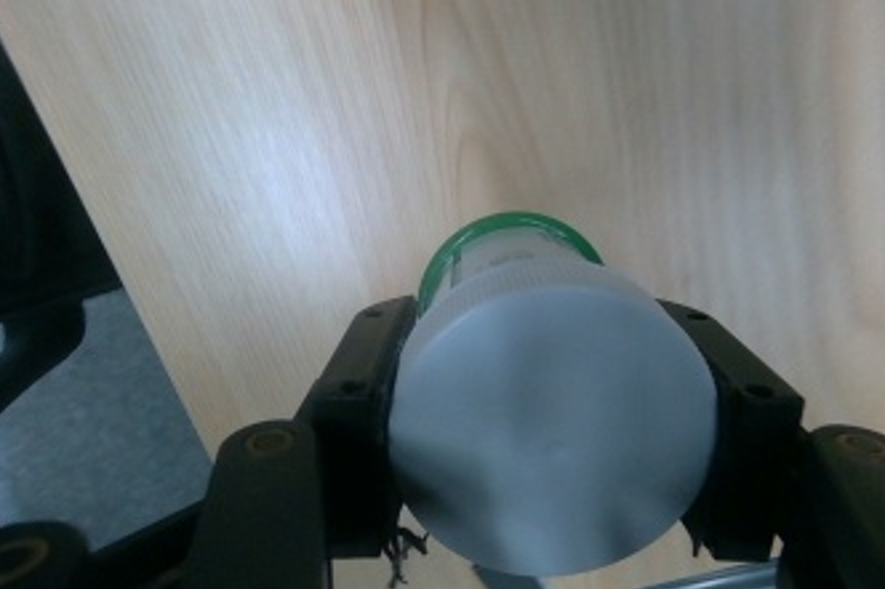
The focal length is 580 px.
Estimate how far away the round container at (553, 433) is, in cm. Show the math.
Real span ≈ 4.4 cm
Opposite edges: (429, 534), (640, 290)
Apparent span = √((640 - 429)² + (534 - 290)²) = 323 px
Distance = focal length · real span / apparent span = 580 · 4.4 / 323 = 7.9 cm
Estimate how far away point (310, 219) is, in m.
0.19
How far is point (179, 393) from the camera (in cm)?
20.7
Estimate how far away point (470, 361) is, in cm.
7.5
